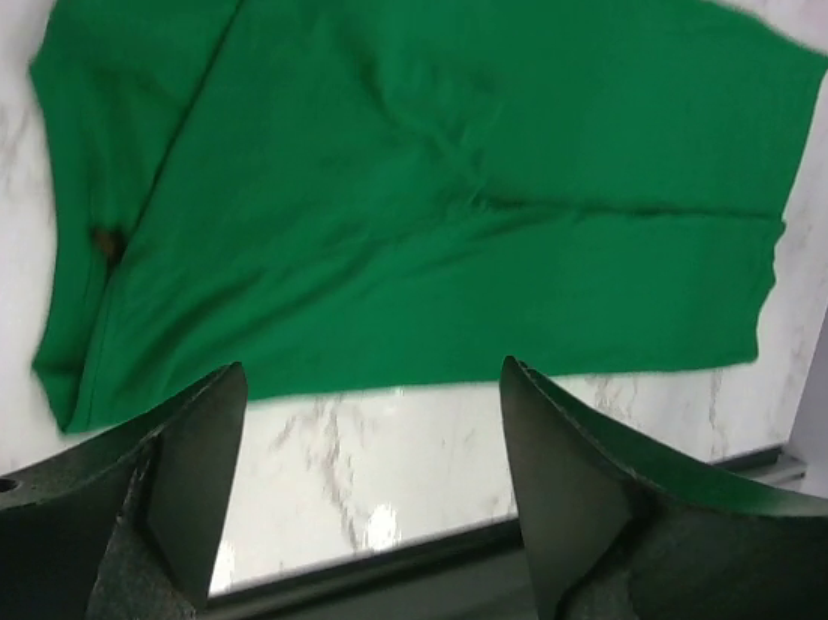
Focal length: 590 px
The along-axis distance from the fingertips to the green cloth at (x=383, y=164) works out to nineteen centimetres.
